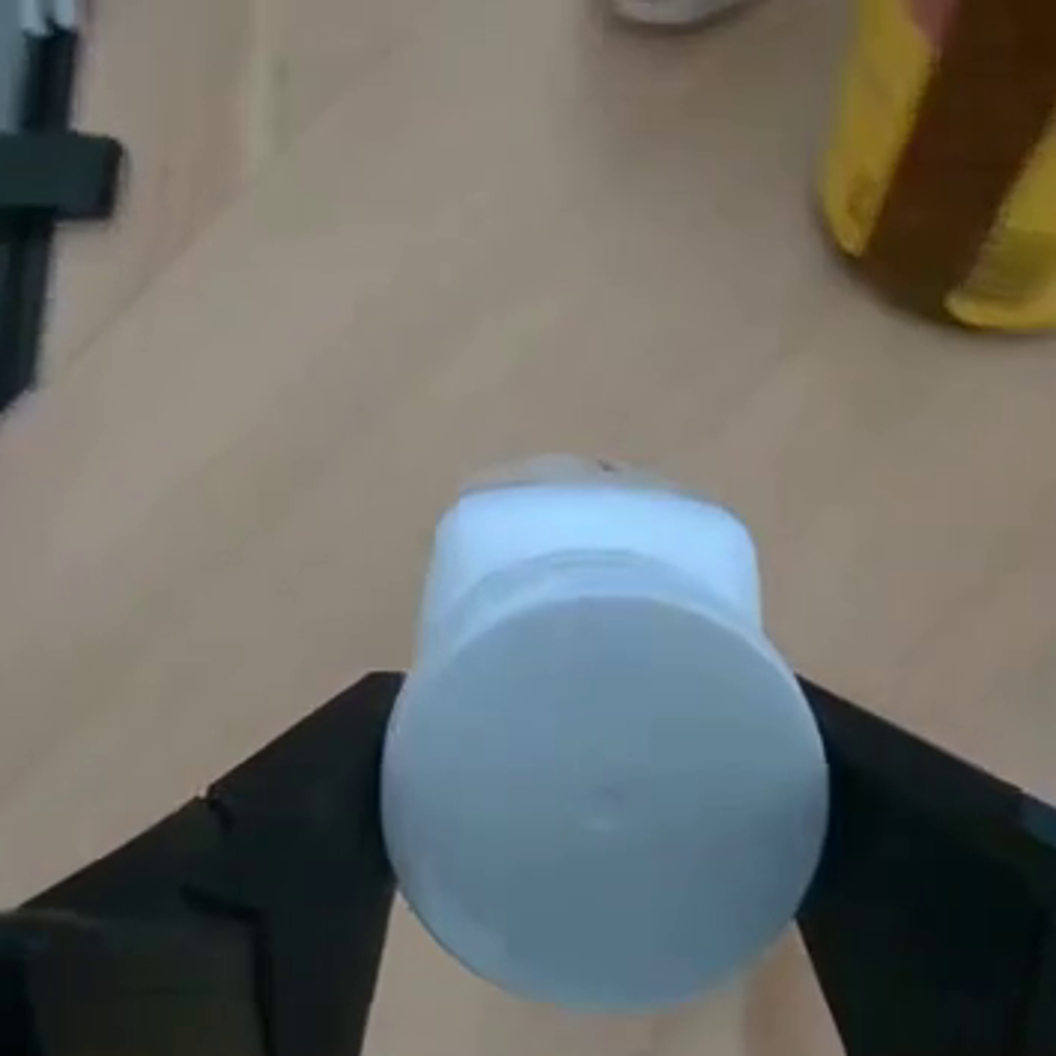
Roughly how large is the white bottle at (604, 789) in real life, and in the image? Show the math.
True size: about 5.0 cm
Edges: (553, 1002), (676, 494)
Size in pixels = sqrt((676 - 553)^2 + (1002 - 494)^2) = 523 px
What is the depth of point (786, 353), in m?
0.196
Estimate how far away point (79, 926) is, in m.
0.038
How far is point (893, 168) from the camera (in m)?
0.160
